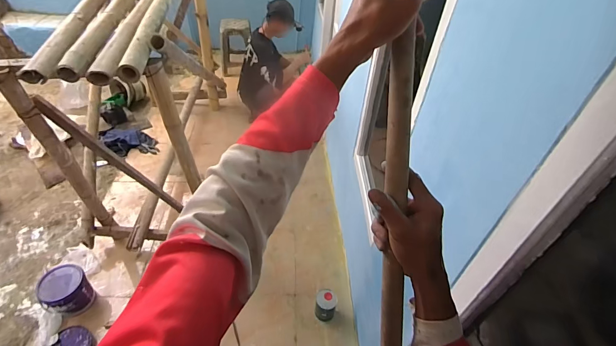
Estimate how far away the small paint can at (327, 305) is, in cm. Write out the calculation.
Edges: (327, 289), (324, 321)
Physical size ≈ 15.8 cm
Size in the image = √((327 − 324)² + (321 − 289)²) = 32 px
Focal length ≈ 330 px
Depth = focal length × physical size ÷ size in the image = 330 × 15.8 ÷ 32 = 162.9 cm
